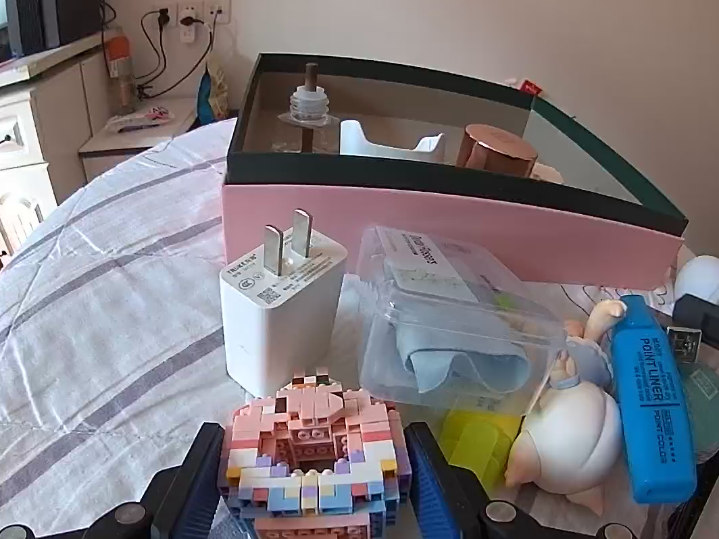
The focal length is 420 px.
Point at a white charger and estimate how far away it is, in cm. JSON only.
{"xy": [280, 296], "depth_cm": 11.5}
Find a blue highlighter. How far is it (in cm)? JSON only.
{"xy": [659, 448], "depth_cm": 8.4}
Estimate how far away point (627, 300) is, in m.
0.149
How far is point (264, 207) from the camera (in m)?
0.169
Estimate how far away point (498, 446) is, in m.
0.120
